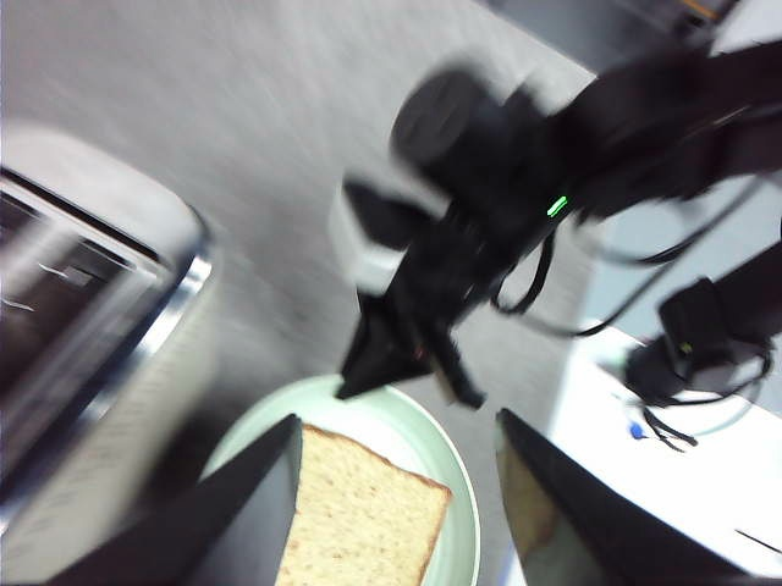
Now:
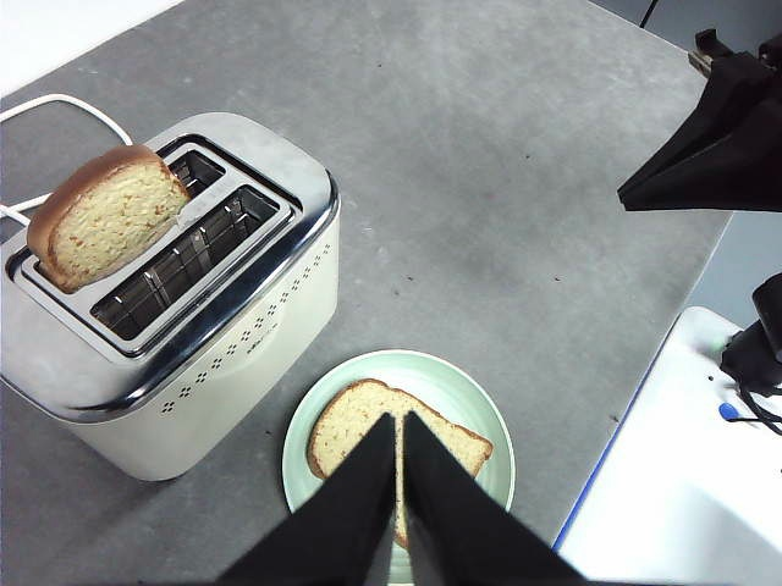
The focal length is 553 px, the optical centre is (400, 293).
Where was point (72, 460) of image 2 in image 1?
out of view
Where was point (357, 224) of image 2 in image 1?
[231, 253]
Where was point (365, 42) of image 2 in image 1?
[215, 24]
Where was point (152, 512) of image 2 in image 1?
out of view
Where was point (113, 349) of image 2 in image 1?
out of view
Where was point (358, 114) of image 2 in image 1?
[215, 113]
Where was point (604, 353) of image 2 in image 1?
[515, 382]
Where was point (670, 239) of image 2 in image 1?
[561, 251]
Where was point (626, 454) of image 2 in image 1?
hidden
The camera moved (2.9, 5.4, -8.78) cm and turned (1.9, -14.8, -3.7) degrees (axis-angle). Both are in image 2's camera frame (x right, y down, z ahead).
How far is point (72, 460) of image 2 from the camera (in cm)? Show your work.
Match in image 1: out of view, so can't triangulate
Depth by eye ≈ 47.8 cm
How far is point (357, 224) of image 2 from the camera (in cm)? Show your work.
Match in image 1: (231, 253)
Lens distortion: small
Without the rotation = (231, 253) rotated by (-1.9, 14.8, 3.7) degrees = (381, 267)
Disparity in y = 267 − 224 = 43 px
Pixels from centre = 267 − 293 = -26 px
Depth = (focal length × move down − pixels from centre × move ahead) / disparity = (553 × 5.4 − (-26) × (-8.78)) / 43 = (2986.2 − 228.28) / 43 = 2757.92 / 43 = 64.1 cm
